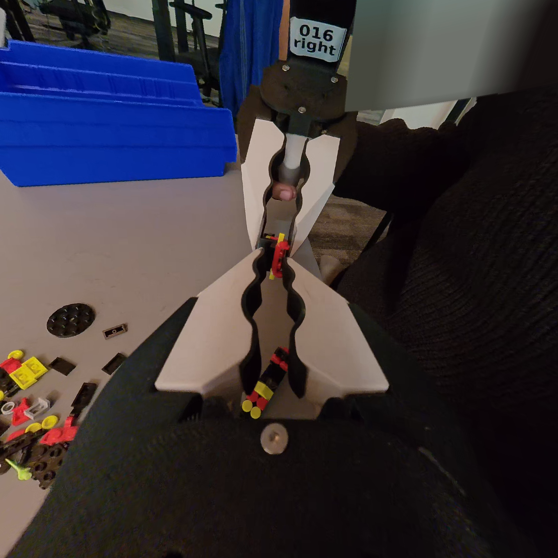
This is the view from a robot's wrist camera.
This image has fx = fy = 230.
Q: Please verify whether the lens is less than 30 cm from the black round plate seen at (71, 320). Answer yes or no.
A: yes
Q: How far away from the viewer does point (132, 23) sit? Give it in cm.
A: around 426.6 cm
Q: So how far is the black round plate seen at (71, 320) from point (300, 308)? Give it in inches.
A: around 8.4 in
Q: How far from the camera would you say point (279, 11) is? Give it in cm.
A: around 154.5 cm
